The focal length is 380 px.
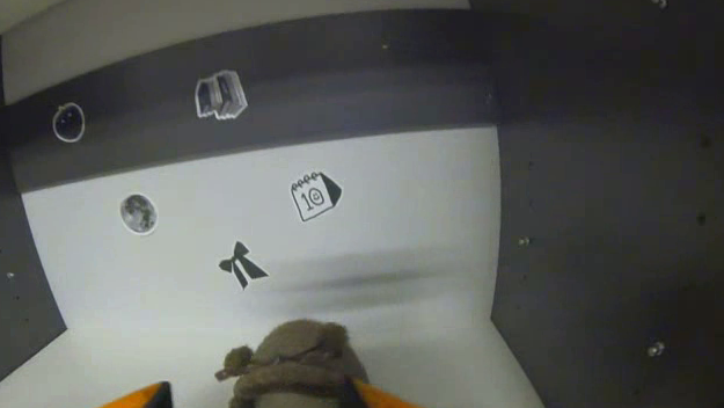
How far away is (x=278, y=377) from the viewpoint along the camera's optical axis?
159mm

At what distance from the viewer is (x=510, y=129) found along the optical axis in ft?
0.893

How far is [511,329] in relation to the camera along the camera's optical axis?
0.288m

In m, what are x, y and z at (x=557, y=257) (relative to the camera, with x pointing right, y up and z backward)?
(0.133, -0.035, -0.219)

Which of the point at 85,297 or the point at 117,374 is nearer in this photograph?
the point at 117,374

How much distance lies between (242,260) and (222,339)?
9.9 cm

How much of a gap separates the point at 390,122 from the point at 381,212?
0.277 ft

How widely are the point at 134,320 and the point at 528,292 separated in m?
0.377

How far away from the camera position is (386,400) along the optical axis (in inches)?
4.78

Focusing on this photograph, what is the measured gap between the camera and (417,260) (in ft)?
1.061

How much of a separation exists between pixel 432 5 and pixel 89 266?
437 mm

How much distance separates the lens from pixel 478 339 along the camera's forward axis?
12.31 inches

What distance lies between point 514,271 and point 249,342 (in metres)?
0.254

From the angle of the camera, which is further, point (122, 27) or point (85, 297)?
point (85, 297)

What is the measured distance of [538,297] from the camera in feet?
0.805

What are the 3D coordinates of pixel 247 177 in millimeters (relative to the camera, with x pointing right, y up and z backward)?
(-94, 25, -296)

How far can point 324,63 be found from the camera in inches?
11.05

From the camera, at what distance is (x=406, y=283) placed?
328mm

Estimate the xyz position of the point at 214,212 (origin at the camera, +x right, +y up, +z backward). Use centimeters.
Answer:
(-12.5, -0.8, -30.0)

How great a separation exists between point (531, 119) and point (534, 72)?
1.52 inches
